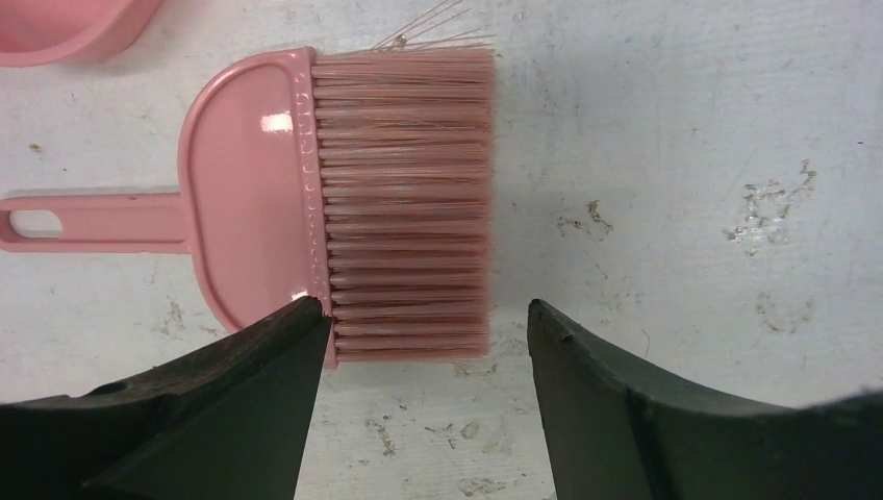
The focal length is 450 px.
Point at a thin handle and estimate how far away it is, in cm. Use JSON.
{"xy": [111, 223], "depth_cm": 17.5}
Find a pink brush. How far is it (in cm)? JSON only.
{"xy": [329, 207], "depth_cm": 16.8}
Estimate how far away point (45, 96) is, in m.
0.163
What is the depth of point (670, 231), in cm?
17.4
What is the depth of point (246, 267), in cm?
17.8
